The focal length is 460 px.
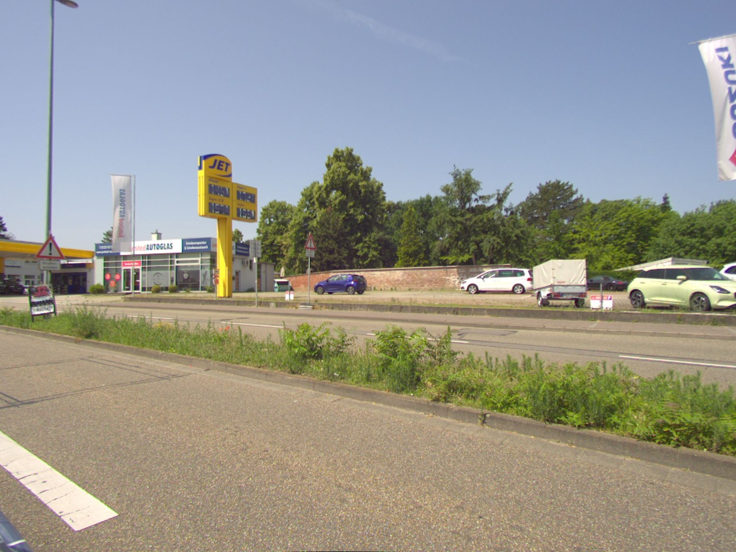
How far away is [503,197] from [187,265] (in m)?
28.2

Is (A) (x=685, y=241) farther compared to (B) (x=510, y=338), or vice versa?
(A) (x=685, y=241)

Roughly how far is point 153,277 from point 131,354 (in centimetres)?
3409

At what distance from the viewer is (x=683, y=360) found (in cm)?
819

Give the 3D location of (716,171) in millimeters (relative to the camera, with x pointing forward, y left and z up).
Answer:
(13408, -9728, 2834)

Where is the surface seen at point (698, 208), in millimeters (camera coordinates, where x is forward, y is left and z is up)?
(71967, -49667, 9911)

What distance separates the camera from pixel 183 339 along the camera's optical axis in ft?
30.8

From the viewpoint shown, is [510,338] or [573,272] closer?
[510,338]

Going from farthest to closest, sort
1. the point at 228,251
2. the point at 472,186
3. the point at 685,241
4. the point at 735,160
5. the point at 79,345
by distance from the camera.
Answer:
the point at 685,241 → the point at 472,186 → the point at 228,251 → the point at 735,160 → the point at 79,345

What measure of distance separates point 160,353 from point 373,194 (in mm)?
55792

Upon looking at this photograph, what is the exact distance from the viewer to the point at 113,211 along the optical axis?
93.9 ft

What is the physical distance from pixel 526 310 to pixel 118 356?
12379 mm

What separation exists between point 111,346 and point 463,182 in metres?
35.7

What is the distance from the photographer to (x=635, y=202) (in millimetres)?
76127

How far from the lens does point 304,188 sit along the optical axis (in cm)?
7503

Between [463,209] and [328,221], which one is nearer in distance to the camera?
[463,209]

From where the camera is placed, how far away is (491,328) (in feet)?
45.5

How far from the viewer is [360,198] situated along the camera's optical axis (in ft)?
203

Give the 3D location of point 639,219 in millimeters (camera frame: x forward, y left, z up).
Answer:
(71716, -40820, 8333)

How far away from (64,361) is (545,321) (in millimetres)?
12968

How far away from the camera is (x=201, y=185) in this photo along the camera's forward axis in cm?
2480

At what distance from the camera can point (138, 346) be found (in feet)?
30.9

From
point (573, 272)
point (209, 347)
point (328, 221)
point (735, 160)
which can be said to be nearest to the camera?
point (209, 347)
